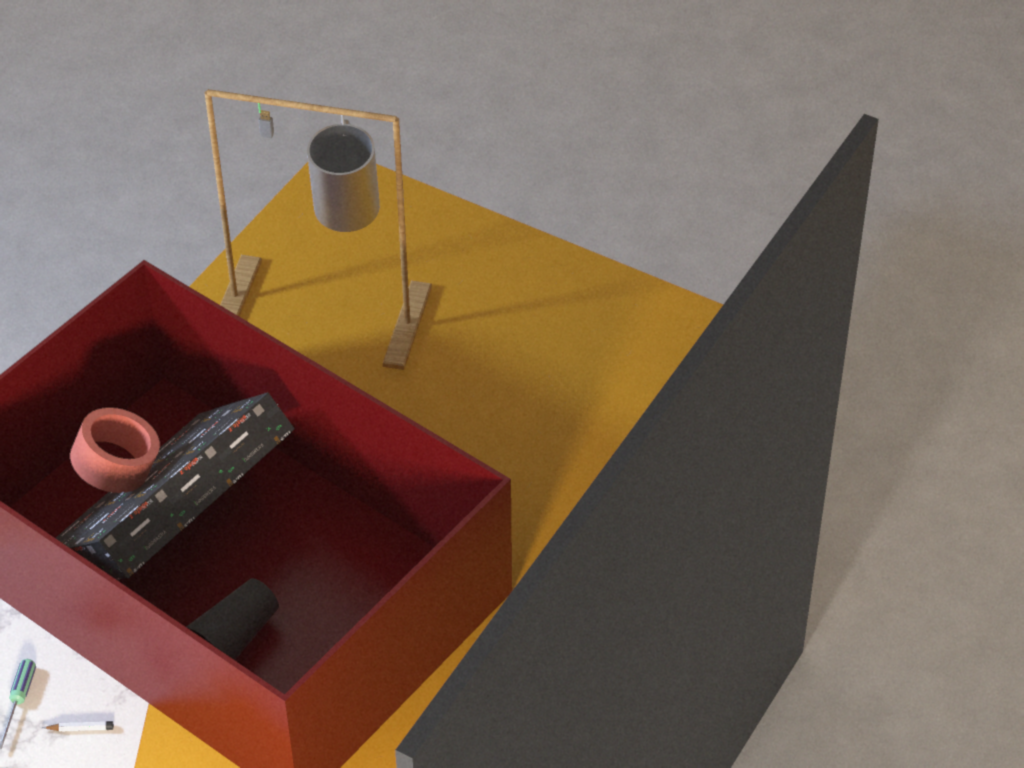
### Distance from camera: which is greater, the cup near column 237, row 618 or the spot at pixel column 421, row 739?
The cup near column 237, row 618.

### Compute the depth of the screwdriver near column 19, row 689 in camera coordinates. Measure in metres.
2.9 m.

### I'm trying to tell which is farther from the camera, the spot at pixel column 270, row 185 or the box near column 177, row 485.
The spot at pixel column 270, row 185.

### Is it the case that the spot at pixel column 984, row 331 is closer to the camera than the spot at pixel column 528, row 478?
No.

